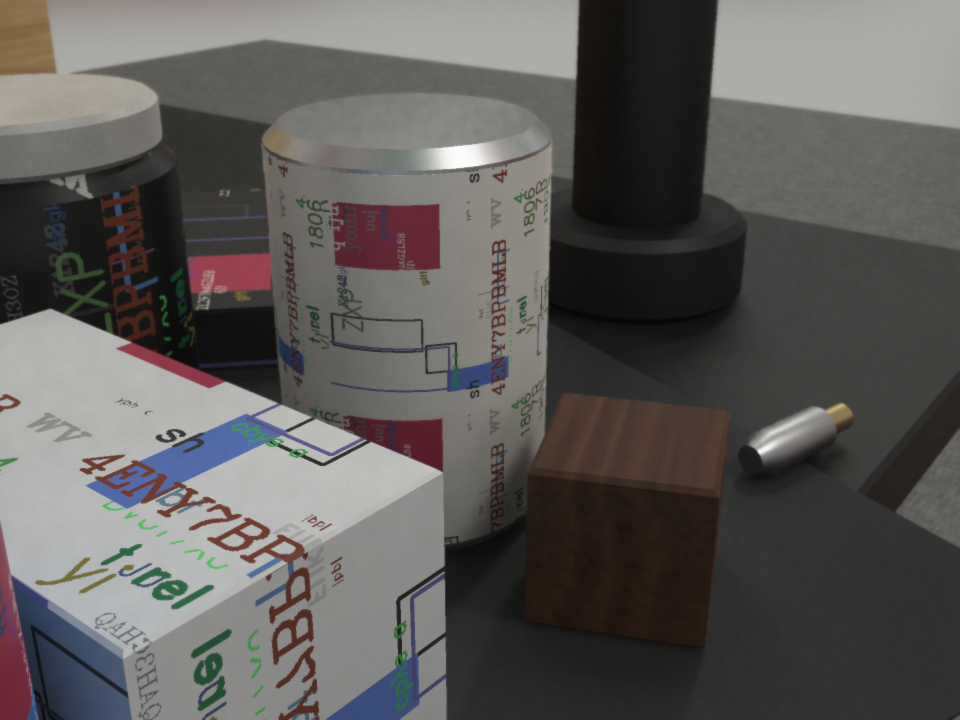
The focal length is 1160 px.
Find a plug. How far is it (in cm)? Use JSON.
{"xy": [793, 439], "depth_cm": 34.7}
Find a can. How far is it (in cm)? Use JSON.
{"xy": [417, 285], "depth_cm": 27.7}
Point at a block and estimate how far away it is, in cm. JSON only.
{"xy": [625, 518], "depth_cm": 26.5}
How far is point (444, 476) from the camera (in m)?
0.299
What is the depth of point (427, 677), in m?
0.230
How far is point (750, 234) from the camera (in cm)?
57.1
